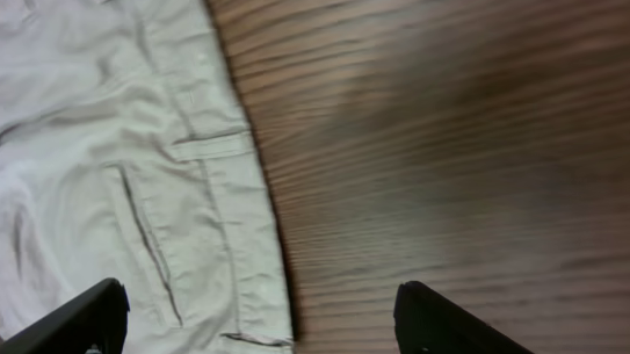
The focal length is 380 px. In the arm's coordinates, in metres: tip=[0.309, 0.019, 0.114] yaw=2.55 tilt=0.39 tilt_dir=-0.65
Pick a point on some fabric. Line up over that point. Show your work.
Fabric: at (73, 151)
Spot straight below the gripper: (348, 143)
Gap right in the picture ~ -0.206 m
Gap up in the picture ~ -0.037 m
Picture right, in the arm's axes = (cos(yaw), sin(yaw)) = (cos(2.55), sin(2.55)) = (-0.830, 0.558)
Picture up, in the arm's axes = (-sin(yaw), cos(yaw)) = (-0.558, -0.830)
Move = gap right * picture right + gap up * picture up = -0.206 * (-0.830, 0.558) + (-0.037) * (-0.558, -0.830) = (0.192, -0.084) m
Goal = tip + move = (0.309, 0.019) + (0.192, -0.084) = (0.501, -0.065) m
Length of the move = sqrt(0.192**2 + (-0.084)**2) = 0.210 m
Lined up before moving (within 0.02 m)? 0.210 >= 0.02, so no
